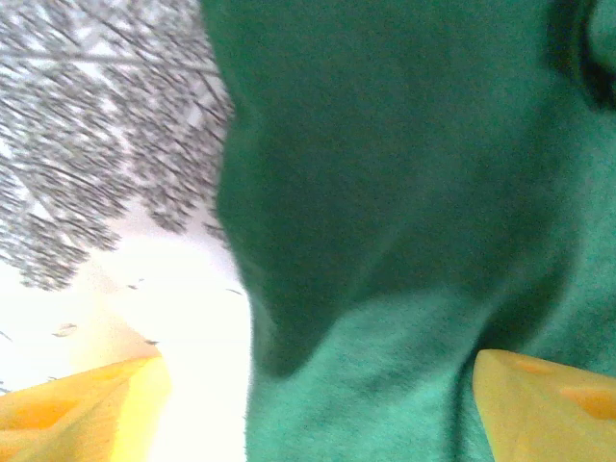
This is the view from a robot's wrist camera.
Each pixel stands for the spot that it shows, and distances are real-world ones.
Euclidean the spot at (x=453, y=274)–the spot at (x=125, y=277) = 0.08 m
distance camera to the spot at (x=246, y=165) = 0.08 m
the spot at (x=503, y=361) camera range = 0.08 m
depth of the spot at (x=412, y=214) = 0.08 m
